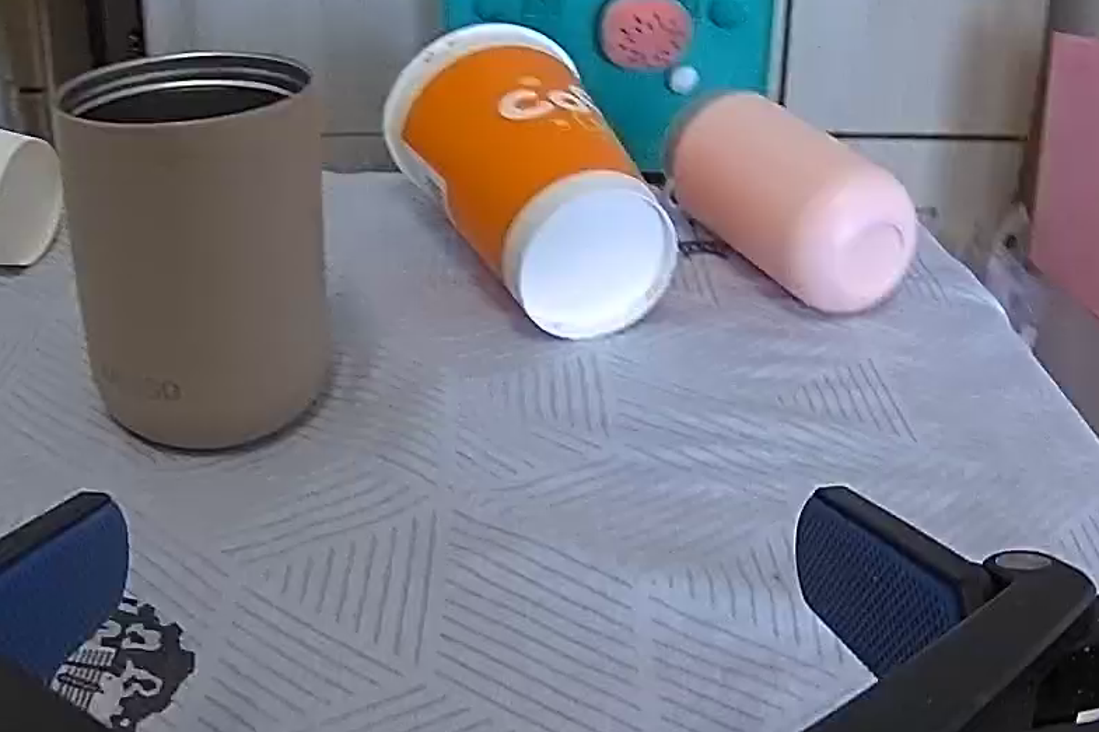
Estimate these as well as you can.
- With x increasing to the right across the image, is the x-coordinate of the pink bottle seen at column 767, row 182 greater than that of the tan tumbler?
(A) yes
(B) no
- A
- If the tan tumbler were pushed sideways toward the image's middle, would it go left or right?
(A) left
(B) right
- B
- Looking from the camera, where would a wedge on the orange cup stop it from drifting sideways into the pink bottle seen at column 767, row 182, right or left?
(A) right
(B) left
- A
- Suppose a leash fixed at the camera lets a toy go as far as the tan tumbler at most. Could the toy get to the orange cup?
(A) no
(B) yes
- A
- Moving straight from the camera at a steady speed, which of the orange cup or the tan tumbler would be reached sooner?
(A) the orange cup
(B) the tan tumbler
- B
